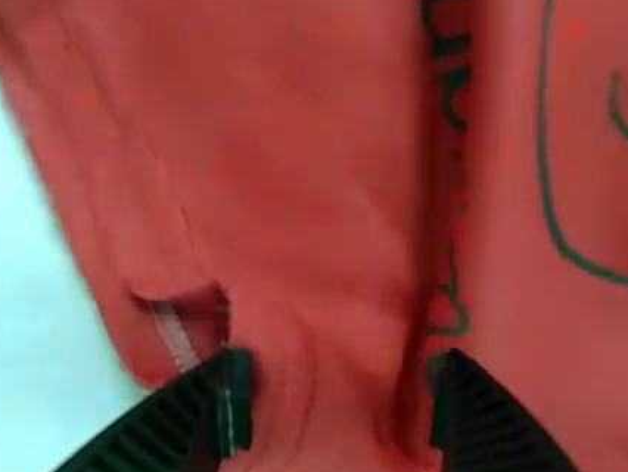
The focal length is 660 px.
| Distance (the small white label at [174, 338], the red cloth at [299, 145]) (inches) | 2.1 |
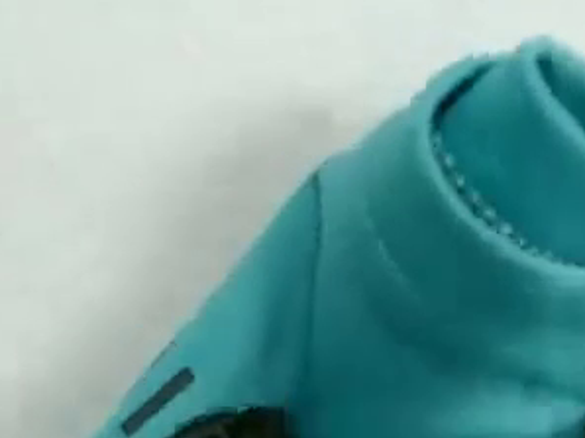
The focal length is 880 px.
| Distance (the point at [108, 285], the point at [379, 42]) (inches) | 2.7 |
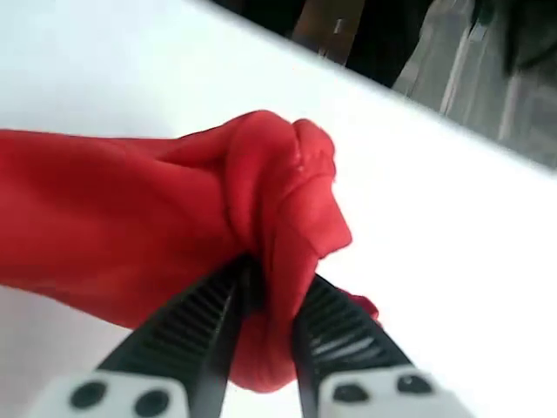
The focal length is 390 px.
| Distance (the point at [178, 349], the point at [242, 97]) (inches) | 13.5 |
